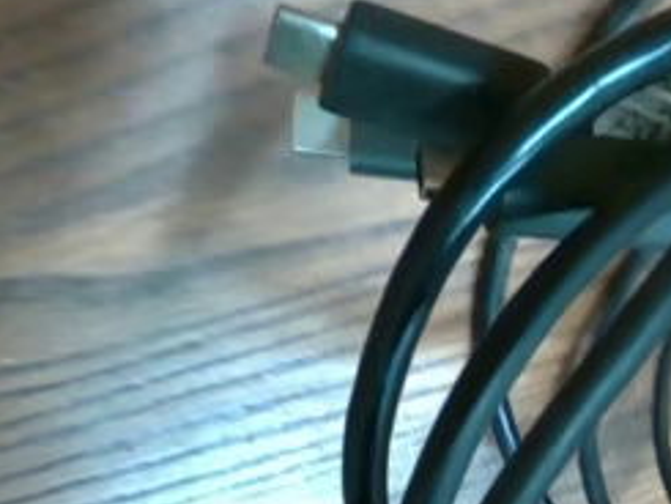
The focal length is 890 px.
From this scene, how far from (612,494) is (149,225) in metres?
0.121

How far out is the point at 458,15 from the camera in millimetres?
152

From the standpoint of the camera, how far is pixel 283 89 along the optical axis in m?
0.149

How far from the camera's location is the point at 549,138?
9.1cm

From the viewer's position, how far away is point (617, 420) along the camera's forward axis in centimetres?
19.0

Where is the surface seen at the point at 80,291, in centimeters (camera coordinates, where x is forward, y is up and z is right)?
(15.2, -0.7, -4.2)

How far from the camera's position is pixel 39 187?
0.145 meters

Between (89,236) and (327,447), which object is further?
(327,447)

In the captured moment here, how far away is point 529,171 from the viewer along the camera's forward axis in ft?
0.305

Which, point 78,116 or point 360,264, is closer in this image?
point 78,116

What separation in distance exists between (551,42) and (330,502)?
0.098m

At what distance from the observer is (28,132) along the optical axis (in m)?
0.142

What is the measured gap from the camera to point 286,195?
0.508ft

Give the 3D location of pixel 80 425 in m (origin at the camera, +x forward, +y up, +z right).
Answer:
(0.159, -0.031, -0.045)

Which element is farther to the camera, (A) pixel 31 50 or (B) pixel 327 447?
(B) pixel 327 447

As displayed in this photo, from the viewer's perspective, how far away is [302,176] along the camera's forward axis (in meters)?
0.154

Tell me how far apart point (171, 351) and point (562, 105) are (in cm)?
9.2

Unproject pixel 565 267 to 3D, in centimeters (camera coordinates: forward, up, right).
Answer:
(8.8, -0.2, 2.3)

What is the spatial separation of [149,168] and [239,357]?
3.8 cm

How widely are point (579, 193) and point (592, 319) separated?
9.3cm

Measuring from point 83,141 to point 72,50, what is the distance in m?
0.014
